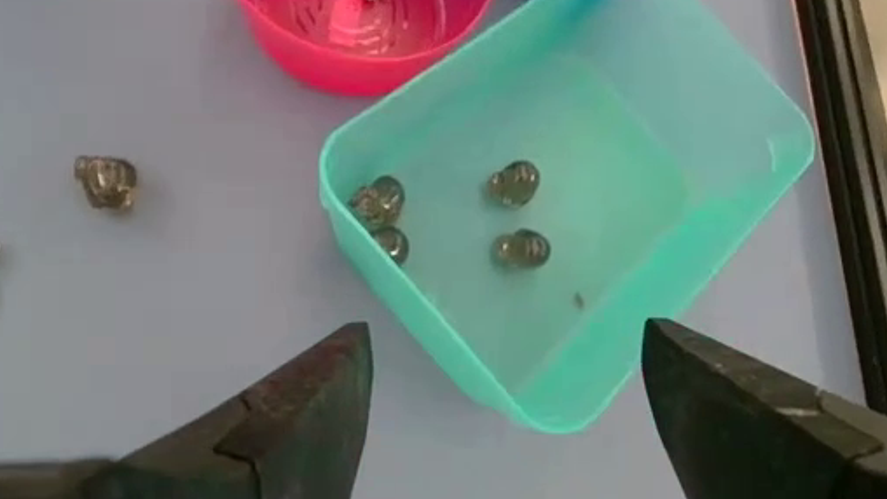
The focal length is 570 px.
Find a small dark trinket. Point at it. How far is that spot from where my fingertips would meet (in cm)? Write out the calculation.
Where the fingertips would meet: pixel (504, 354), depth ≈ 10.9 cm
Small dark trinket: pixel (107, 178), depth ≈ 21.3 cm
Ahead = object depth − fingertip depth = 21.3 − 10.9 = 10.4 cm
Right of the fingertips ≈ -14.0 cm
Down from the fingertips ≈ -4.9 cm
Total distance = √(ahead² + right² + down²) = √(10.4² + (-14.0)² + (-4.9)²) = 18.1 cm
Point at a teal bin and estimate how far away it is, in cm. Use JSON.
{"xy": [608, 88], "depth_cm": 30.1}
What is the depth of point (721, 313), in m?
0.285
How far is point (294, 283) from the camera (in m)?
0.233
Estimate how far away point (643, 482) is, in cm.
25.0
